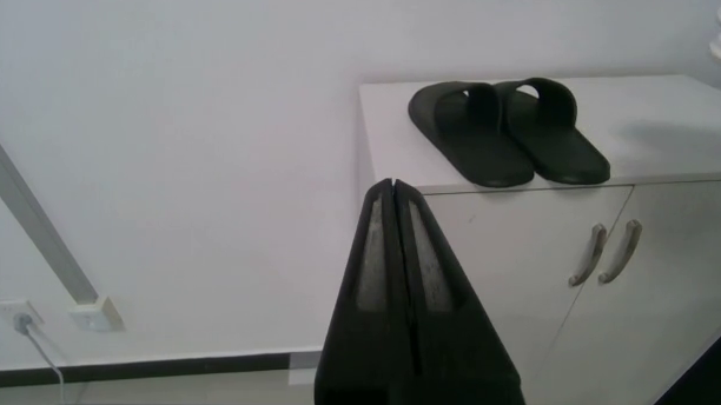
**Find out if the spot at pixel (167, 31) is farther than 90 cm from the camera
Write 1 for yes and 0 for no.**
0

**how far past the spot at pixel (537, 228) is the spot at pixel (70, 166), depth-wise
Answer in centimeters.**
16 cm

**Please tell me the depth of the spot at pixel (700, 173) as seen from the camera. Answer in centimeters.**
28 cm

